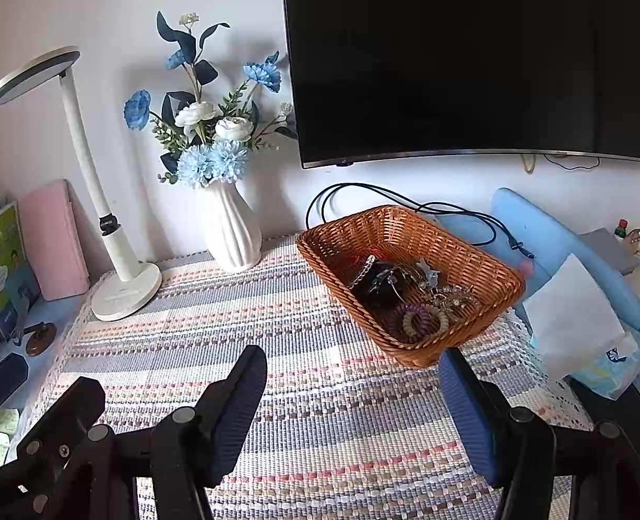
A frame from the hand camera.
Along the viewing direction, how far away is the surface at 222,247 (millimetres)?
about 504 millimetres
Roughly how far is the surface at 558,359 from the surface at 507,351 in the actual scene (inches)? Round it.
about 3 inches
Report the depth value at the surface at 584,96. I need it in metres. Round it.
about 0.40 metres
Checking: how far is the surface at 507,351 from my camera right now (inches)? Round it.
about 12 inches
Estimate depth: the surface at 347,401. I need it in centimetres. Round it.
about 31 centimetres
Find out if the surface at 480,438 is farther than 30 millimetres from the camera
yep
